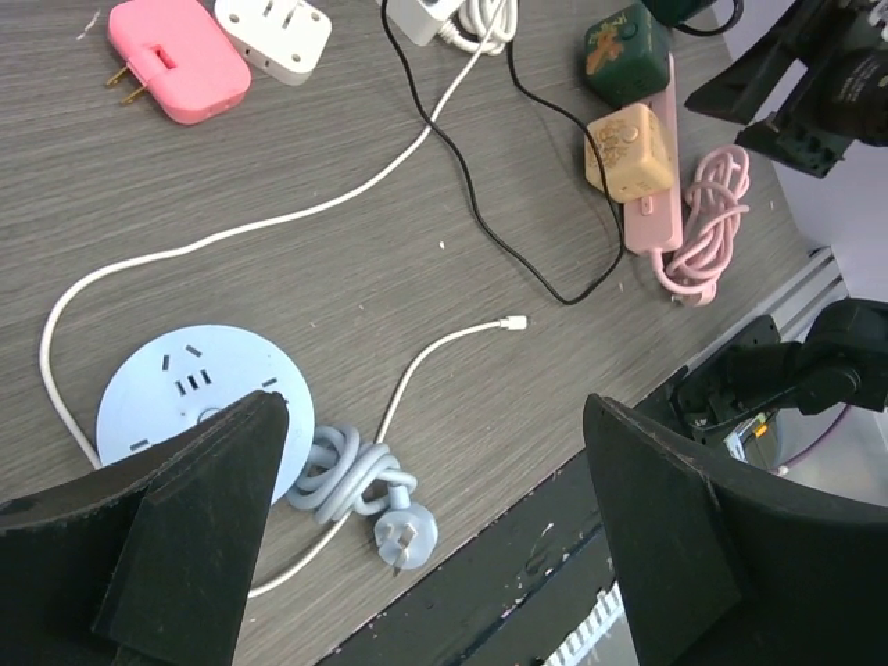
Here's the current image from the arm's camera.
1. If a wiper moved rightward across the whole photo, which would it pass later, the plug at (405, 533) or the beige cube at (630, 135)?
the beige cube
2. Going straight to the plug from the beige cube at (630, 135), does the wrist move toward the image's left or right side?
left
